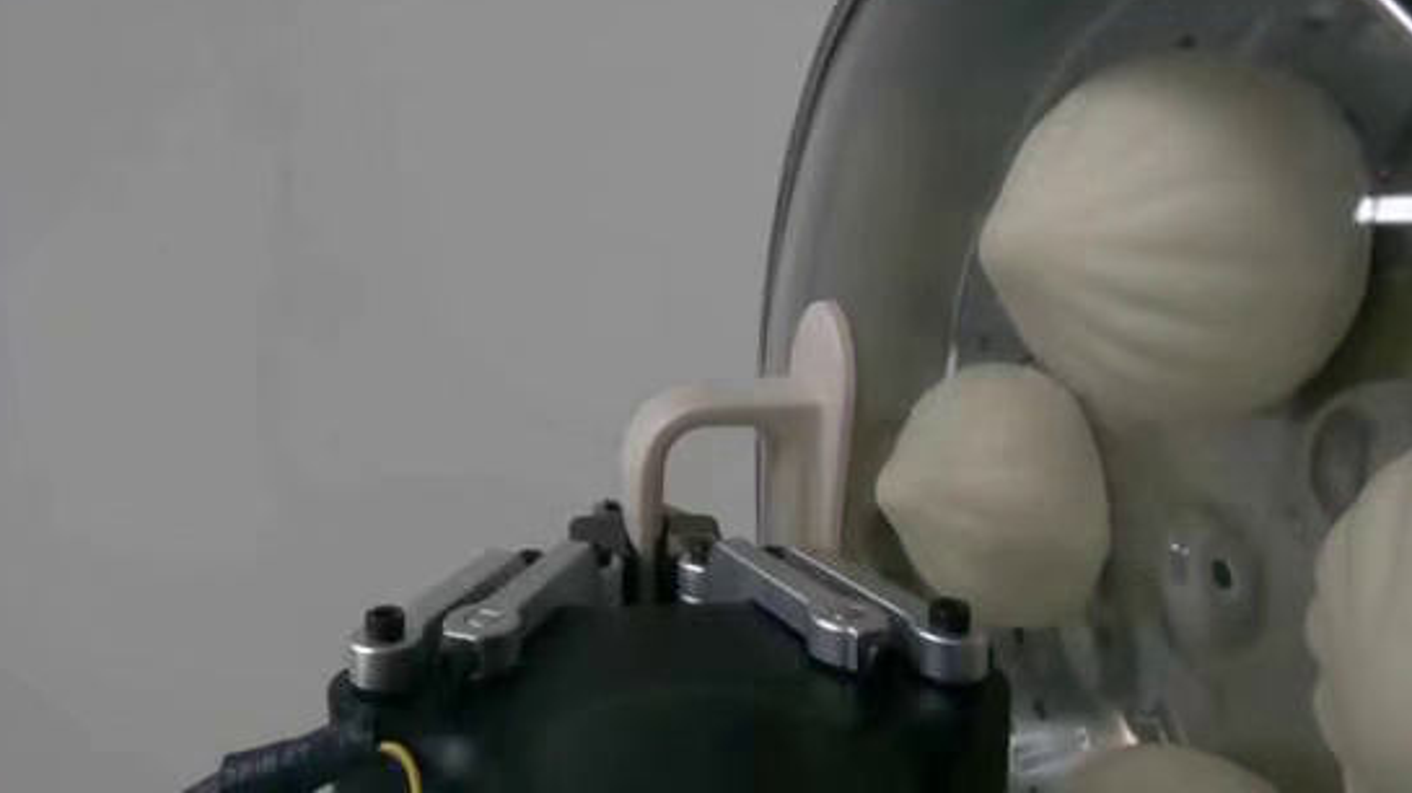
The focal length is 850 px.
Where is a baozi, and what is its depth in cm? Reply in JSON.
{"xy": [1172, 242], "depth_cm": 16.2}
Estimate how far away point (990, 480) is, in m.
0.232
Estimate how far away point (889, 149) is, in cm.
26.5
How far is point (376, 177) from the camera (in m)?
0.486
